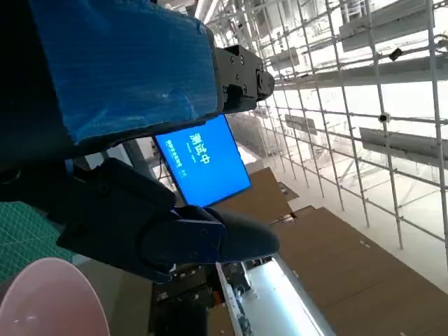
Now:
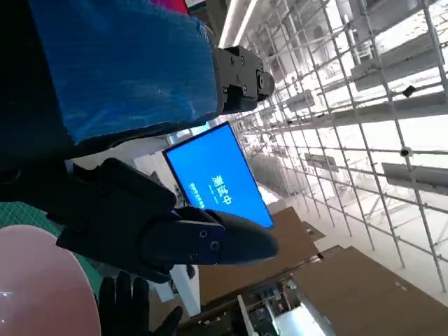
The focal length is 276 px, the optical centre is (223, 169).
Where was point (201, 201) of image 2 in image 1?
[178, 160]
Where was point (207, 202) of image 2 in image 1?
[184, 161]
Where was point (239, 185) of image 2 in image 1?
[218, 144]
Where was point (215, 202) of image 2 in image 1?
[193, 161]
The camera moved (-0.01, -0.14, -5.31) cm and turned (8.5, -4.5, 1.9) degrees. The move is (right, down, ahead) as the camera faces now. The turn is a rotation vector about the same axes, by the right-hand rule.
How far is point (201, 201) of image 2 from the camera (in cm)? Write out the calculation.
Same point in image 1: (178, 160)
Lens distortion: small
Without the rotation = (178, 160) rotated by (-8.5, 4.5, -1.9) degrees = (200, 202)
Disparity in x = 200 - 201 = -1 px, too small to triangulate
Depth ≈ 138.7 cm
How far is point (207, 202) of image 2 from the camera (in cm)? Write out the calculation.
Same point in image 1: (184, 161)
Lens distortion: small
Without the rotation = (184, 161) rotated by (-8.5, 4.5, -1.9) degrees = (206, 203)
Disparity in x = 206 - 207 = -1 px, too small to triangulate
Depth ≈ 139.4 cm
